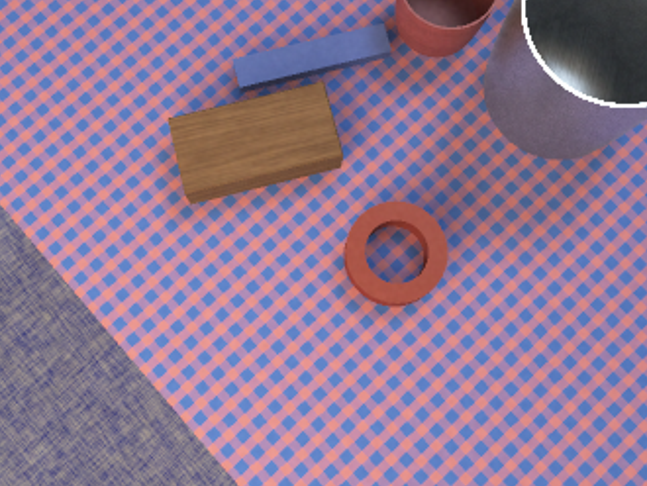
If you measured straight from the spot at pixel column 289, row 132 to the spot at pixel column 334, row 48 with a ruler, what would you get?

About 6.1 centimetres

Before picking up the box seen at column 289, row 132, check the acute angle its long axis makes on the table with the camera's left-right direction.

About 14°

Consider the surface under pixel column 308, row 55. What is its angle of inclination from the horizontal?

About 0°

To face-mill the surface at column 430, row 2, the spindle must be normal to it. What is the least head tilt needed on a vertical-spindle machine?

About 0°

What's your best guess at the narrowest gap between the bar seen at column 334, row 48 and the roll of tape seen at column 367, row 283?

About 8.0 centimetres

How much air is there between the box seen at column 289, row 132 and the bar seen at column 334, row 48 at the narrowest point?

About 1.3 centimetres

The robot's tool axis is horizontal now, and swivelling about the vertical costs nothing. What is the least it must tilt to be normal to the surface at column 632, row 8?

About 2°

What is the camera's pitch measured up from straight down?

About 9°

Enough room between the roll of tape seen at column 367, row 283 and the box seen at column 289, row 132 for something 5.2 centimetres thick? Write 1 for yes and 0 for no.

0

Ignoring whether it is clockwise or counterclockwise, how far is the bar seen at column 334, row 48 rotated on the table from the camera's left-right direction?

About 14°

